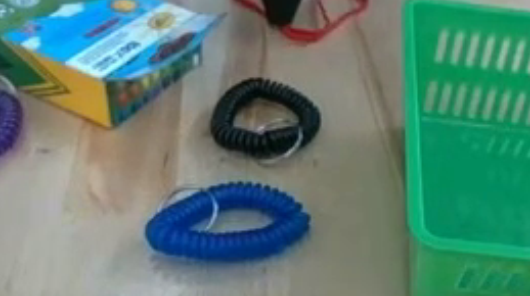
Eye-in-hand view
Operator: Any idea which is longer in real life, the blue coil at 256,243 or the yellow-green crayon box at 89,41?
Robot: the yellow-green crayon box
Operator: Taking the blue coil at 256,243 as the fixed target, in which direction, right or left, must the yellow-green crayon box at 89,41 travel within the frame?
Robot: right
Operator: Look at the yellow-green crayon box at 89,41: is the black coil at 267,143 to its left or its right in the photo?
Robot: right
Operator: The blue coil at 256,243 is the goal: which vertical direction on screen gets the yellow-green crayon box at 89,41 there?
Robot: down
